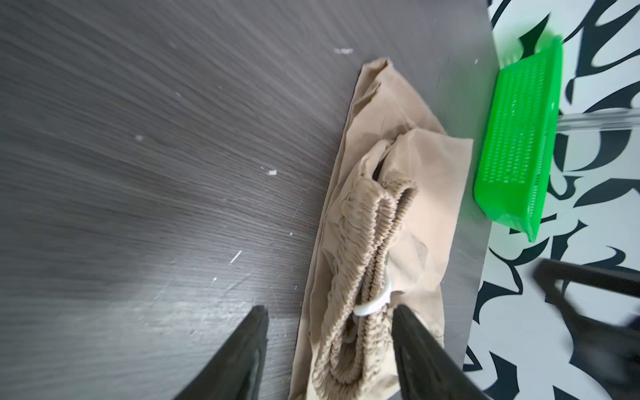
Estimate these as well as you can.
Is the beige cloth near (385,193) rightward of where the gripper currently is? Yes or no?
yes
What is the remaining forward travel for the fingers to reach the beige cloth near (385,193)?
65 mm
